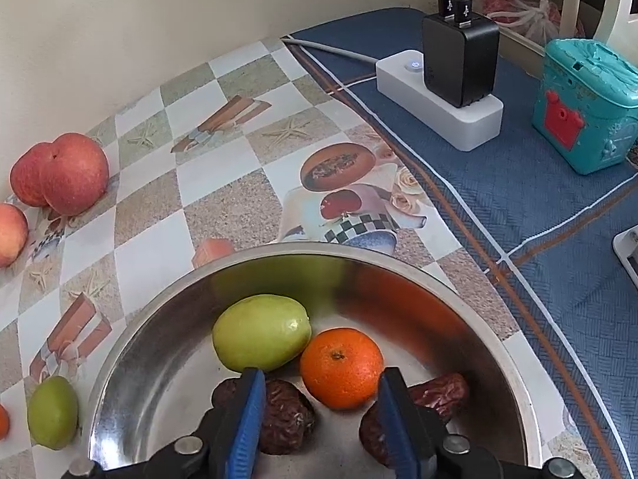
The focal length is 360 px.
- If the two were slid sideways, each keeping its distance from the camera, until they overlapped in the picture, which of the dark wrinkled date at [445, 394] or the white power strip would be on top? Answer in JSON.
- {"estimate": "the dark wrinkled date"}
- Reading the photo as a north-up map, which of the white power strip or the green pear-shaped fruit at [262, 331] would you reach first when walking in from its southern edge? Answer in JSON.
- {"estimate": "the green pear-shaped fruit"}
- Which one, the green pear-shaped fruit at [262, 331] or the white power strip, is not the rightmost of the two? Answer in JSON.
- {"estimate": "the green pear-shaped fruit"}
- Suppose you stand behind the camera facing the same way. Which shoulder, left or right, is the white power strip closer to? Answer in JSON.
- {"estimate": "right"}
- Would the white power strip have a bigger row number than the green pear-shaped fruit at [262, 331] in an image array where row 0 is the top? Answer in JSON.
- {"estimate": "no"}
